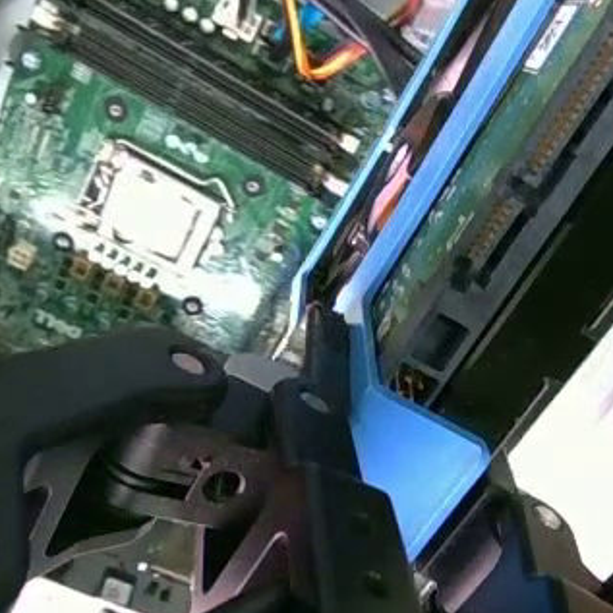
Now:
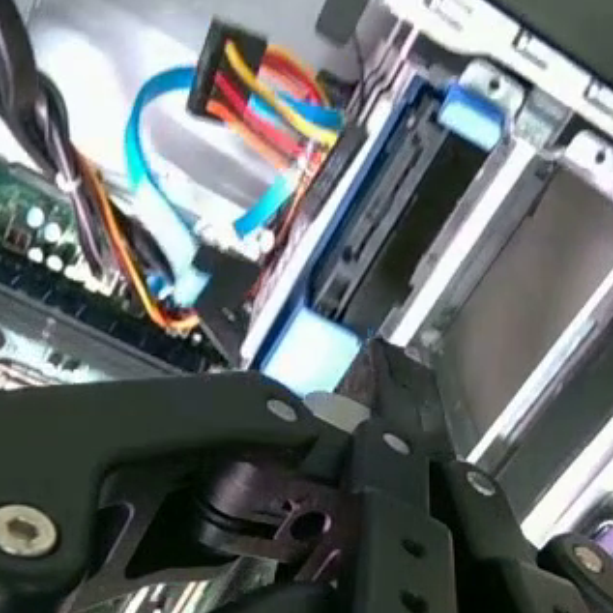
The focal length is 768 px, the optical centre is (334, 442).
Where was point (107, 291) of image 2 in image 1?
[248, 37]
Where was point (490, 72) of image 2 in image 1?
out of view
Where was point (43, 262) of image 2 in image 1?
[178, 12]
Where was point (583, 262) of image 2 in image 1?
out of view
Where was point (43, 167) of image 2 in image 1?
out of view
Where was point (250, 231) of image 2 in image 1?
out of view
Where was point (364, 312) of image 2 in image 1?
out of view
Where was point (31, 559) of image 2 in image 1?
on the gripper
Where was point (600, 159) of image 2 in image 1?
out of view
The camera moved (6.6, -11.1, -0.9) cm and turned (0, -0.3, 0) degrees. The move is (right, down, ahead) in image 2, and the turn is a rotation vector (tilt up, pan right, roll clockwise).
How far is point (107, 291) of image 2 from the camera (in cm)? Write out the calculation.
Same point in image 1: (248, 37)
Lens distortion: small
Without the rotation = (248, 37) rotated by (0, 0.3, 0) degrees = (252, 37)
Disparity in y = 37 - 291 = -254 px
Pixels from centre = 37 - 442 = -405 px
Depth = (focal length * move down - pixels from centre * move ahead) / disparity = (768 * (-11.1) - (-405) * (-0.9)) / (-254) = (-8524.8 - 364.5) / (-254) = -8889.3 / (-254) = 35.0 cm
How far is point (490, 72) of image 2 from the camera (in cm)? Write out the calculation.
Same point in image 1: out of view, so can't triangulate
Estimated depth ~ 19.5 cm
